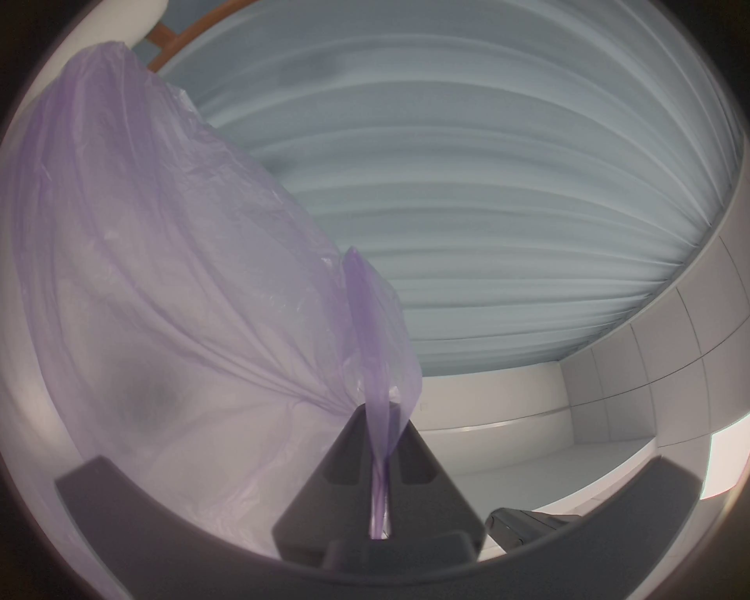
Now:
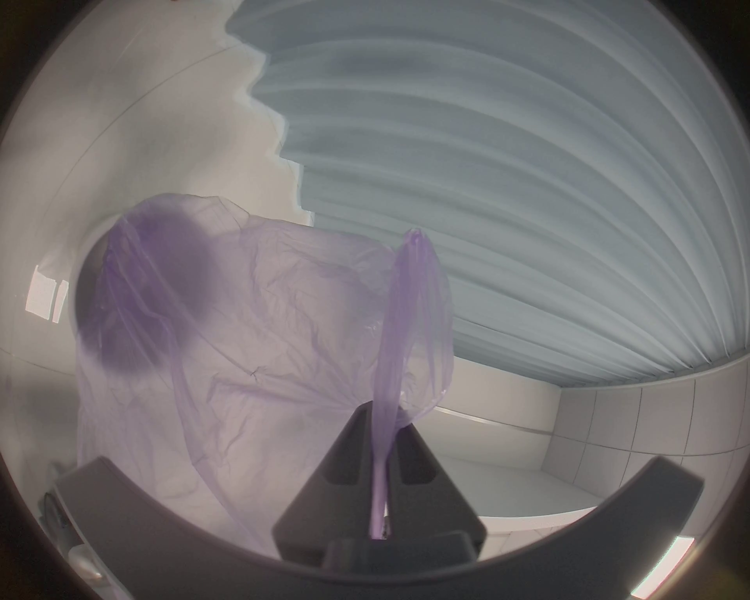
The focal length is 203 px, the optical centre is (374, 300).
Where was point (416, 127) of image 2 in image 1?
[308, 208]
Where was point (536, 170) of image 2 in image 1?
[413, 200]
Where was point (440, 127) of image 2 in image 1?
[323, 202]
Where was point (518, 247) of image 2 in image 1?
[434, 265]
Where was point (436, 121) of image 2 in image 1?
[317, 200]
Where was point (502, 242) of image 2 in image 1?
[419, 267]
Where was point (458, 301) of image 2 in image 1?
[416, 328]
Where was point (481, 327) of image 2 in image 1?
[451, 342]
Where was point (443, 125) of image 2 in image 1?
[323, 201]
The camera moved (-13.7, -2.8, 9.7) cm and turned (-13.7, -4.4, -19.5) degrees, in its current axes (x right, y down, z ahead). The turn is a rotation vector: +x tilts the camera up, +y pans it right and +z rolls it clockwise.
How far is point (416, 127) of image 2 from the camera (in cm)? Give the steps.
Same point in image 1: (308, 208)
Lens distortion: too large to triangulate
Depth ~ 39.6 cm
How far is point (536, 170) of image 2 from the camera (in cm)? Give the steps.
Same point in image 1: (413, 200)
Lens distortion: too large to triangulate
Depth ~ 36.2 cm
